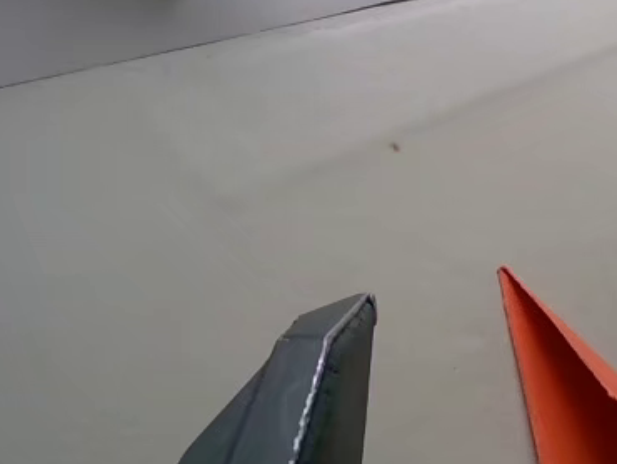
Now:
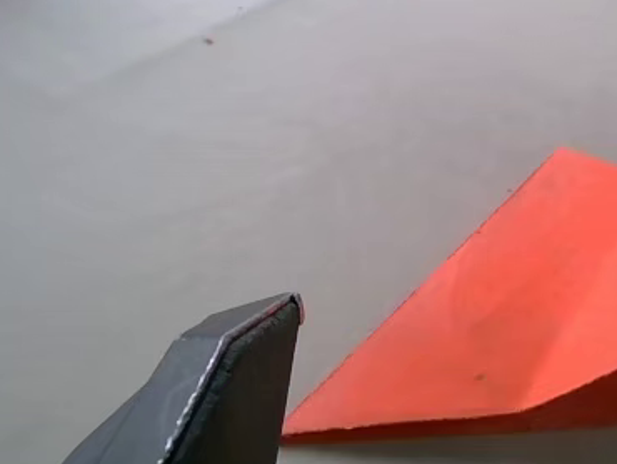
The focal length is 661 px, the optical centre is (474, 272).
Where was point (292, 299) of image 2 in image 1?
on the gripper
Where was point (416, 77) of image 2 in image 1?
[598, 234]
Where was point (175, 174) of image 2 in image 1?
hidden
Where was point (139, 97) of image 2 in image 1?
[310, 207]
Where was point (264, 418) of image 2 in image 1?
on the gripper
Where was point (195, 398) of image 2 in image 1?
on the gripper
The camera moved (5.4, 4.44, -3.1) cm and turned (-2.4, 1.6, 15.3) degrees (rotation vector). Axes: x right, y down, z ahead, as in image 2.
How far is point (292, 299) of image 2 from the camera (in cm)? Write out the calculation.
Same point in image 1: it moves with the camera, so can't triangulate
Estimated depth: about 10.1 cm
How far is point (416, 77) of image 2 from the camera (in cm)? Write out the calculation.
Same point in image 1: (598, 234)
Lens distortion: small
With the camera's turn undone = (598, 234) rotated by (2.4, -1.6, -15.3) degrees = (562, 178)
Shift in x = 562 - 416 = 146 px
Pixels from centre = 562 - 474 = 88 px
Depth = (focal length * move right - pixels from centre * move ahead) / shift = (661 * 5.4 - 88 * (-3.1)) / 146 = (3569.4 - (-272.8)) / 146 = 3842.2 / 146 = 26.3 cm
